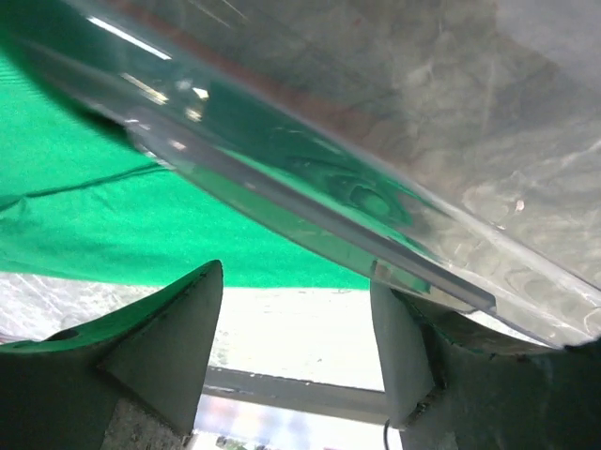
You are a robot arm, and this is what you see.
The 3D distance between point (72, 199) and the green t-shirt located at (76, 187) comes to 1.6 cm.
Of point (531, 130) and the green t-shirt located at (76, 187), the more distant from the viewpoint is the green t-shirt located at (76, 187).
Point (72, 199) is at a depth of 26.6 cm.
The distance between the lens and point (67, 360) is 5.4 cm.
